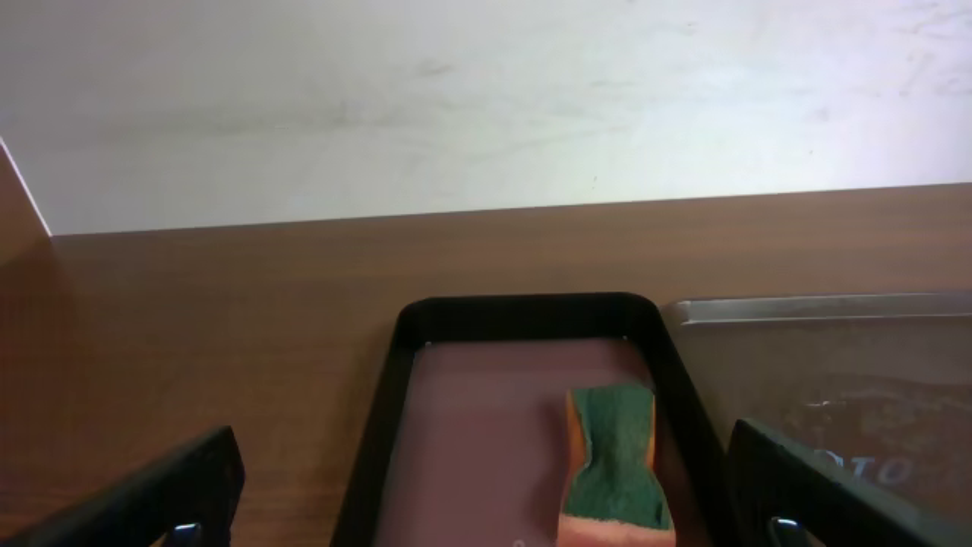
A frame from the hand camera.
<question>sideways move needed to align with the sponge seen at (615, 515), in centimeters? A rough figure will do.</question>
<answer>My estimate is 6 centimeters to the right.</answer>
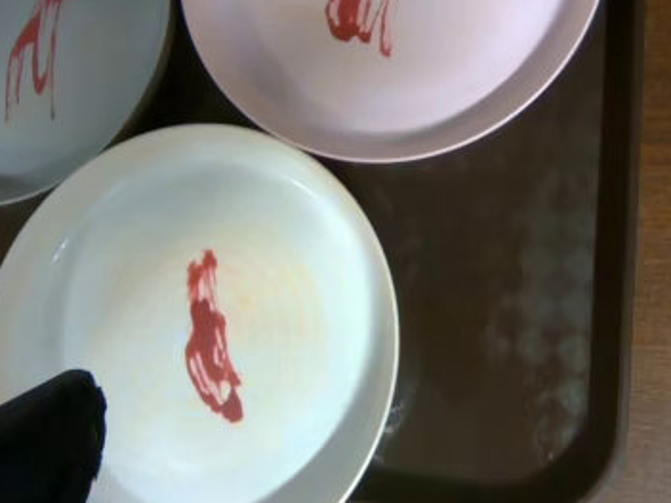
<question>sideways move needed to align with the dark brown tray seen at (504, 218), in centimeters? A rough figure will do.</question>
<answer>My estimate is 5 centimeters to the right.</answer>
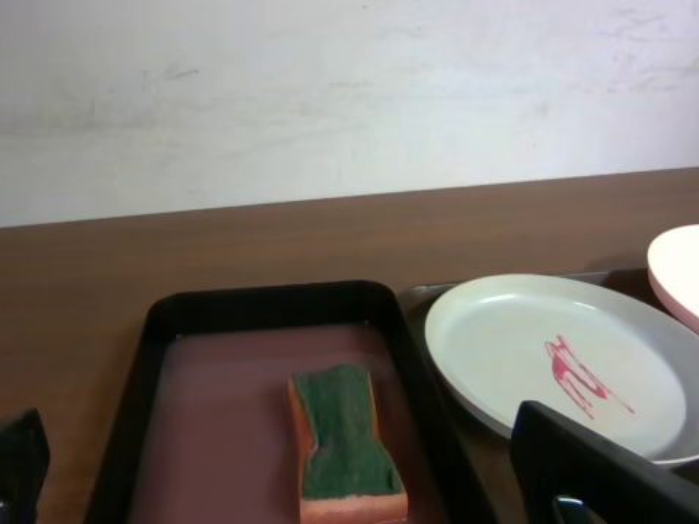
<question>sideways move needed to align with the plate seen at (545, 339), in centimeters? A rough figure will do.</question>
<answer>My estimate is 20 centimeters to the right.</answer>
